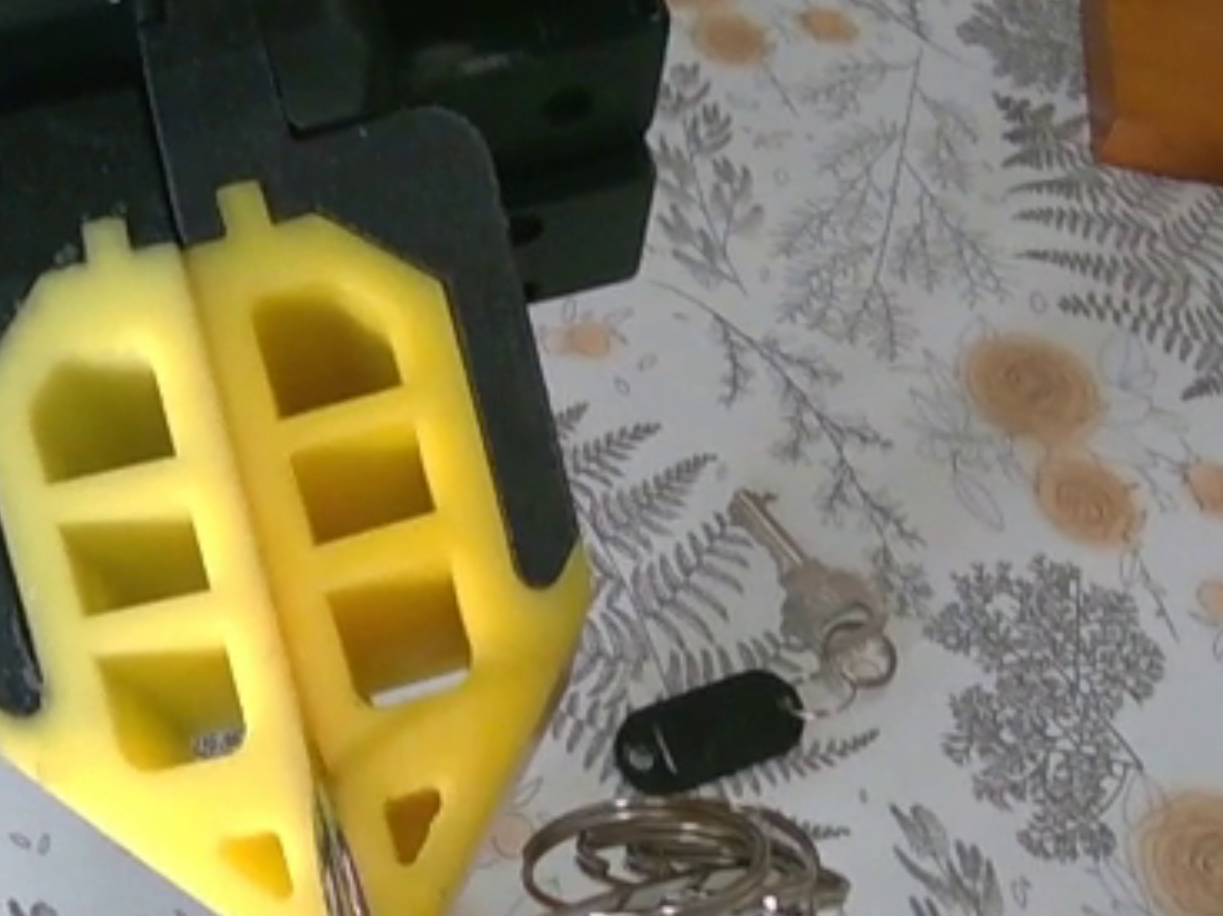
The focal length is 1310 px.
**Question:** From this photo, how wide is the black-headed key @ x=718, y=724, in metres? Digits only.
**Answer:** 0.02

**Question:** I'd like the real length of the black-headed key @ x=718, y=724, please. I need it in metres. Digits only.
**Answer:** 0.05

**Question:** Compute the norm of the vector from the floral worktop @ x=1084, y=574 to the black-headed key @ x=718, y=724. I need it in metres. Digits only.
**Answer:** 0.12

